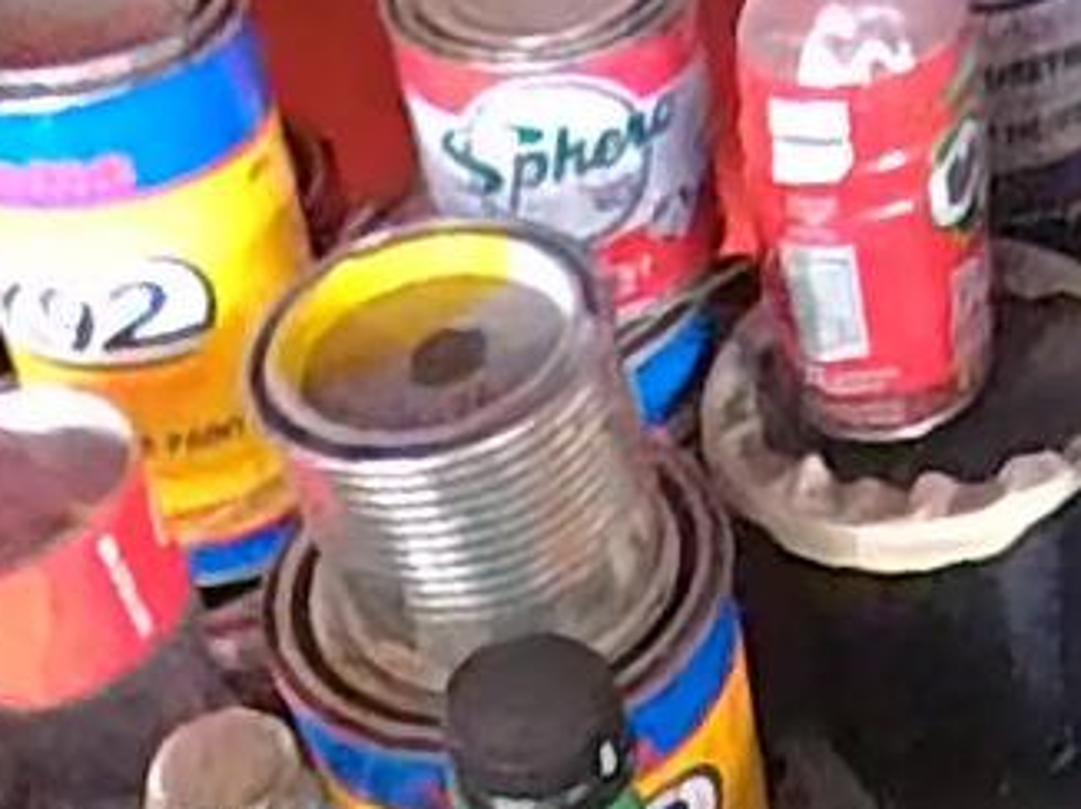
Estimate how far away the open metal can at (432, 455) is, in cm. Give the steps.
Opposite edges: (475, 219), (609, 656)
Real span ≈ 9.6 cm
Apparent span = √((609 − 475)² + (656 − 219)²) = 457 px
Focal length ≈ 2050 px
Depth = focal length × real span / apparent span = 2050 × 9.6 / 457 = 43.1 cm
